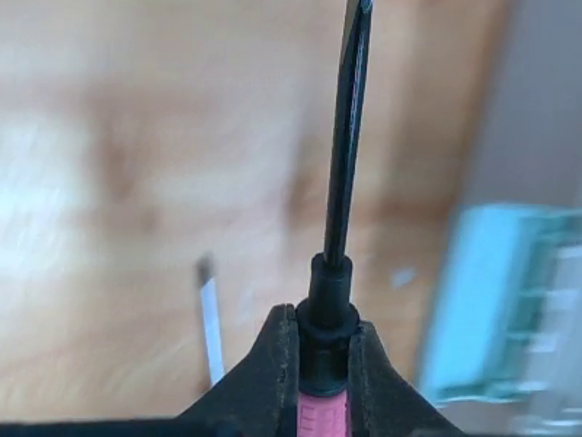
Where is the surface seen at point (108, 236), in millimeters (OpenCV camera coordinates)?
(-85, 9, 271)

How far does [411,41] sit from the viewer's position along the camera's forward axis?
29.1 centimetres

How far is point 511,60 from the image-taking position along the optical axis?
0.282m

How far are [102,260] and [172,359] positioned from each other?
66 mm

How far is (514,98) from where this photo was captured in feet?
0.900

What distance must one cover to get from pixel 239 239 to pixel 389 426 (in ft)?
0.722

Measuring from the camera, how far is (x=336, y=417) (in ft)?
0.432

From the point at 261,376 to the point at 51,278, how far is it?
20.0cm

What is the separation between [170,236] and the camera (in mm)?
280

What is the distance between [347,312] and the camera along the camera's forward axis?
12.7 centimetres

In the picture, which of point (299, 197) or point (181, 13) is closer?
point (181, 13)

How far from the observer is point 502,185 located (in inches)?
10.82

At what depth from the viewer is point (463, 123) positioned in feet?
1.031

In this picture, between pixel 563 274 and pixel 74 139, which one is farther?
pixel 74 139

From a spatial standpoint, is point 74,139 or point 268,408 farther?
point 74,139

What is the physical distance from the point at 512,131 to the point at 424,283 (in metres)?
0.108

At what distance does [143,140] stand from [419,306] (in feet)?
0.612

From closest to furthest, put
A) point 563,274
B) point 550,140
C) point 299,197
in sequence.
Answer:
1. point 563,274
2. point 550,140
3. point 299,197

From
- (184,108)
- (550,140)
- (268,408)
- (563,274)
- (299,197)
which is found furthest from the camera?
(299,197)

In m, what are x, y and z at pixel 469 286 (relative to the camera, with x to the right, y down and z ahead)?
(0.072, 0.027, 0.223)

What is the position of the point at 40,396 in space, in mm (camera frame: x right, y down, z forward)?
(-124, 88, 282)

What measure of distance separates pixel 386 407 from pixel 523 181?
0.203m

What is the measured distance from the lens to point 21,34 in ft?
0.780
